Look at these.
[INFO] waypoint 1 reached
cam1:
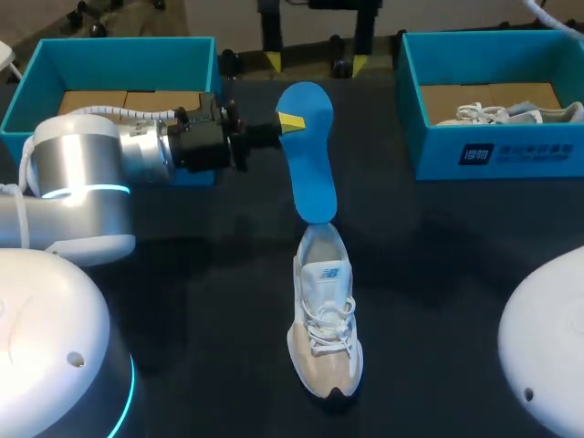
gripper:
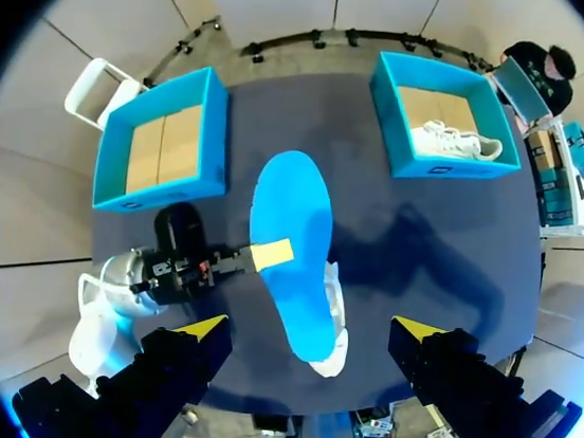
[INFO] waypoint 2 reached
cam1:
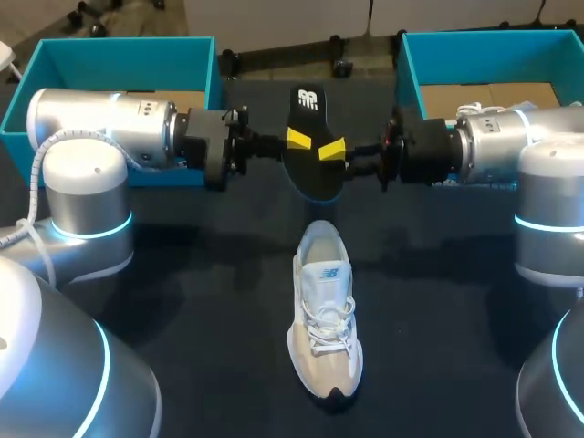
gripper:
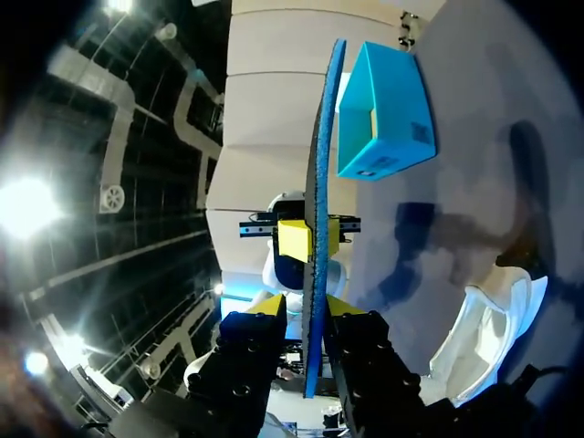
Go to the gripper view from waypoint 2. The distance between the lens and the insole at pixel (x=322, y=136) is 9.1 centimetres.
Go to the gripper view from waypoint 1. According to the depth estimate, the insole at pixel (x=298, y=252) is 22.9 centimetres from the camera.
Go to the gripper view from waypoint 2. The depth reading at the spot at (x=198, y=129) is 409.4 centimetres.
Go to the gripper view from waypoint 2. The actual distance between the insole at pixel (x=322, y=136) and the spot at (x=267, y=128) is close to 193.2 centimetres.
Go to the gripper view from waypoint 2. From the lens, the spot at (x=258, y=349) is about 6.4 centimetres away.
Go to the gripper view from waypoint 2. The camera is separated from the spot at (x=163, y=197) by 347.6 centimetres.
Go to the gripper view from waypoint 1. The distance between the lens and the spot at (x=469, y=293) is 45.4 centimetres.
